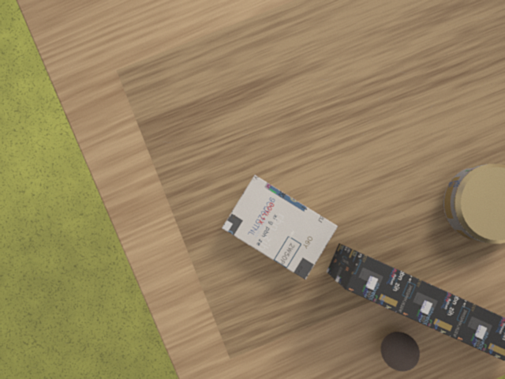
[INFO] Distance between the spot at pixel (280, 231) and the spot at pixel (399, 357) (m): 0.177
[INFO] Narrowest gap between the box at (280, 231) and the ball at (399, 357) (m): 0.109
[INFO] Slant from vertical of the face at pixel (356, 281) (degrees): 90
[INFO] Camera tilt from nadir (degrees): 2
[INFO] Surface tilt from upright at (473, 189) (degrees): 90
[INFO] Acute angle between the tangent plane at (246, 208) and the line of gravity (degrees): 90
